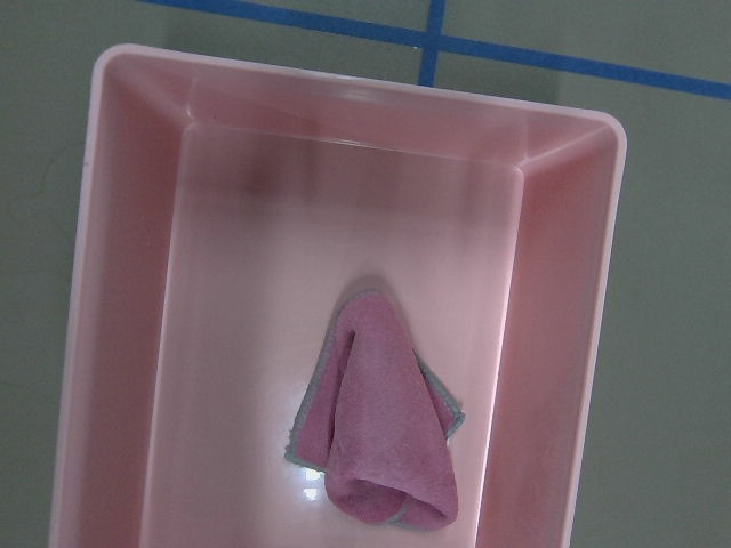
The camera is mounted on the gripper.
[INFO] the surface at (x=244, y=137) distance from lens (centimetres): 33.5
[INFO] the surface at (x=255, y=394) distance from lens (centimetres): 34.6
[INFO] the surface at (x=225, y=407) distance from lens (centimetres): 34.5
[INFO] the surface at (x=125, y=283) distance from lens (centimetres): 27.9
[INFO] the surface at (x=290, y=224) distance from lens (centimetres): 34.0
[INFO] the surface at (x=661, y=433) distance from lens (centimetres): 36.6
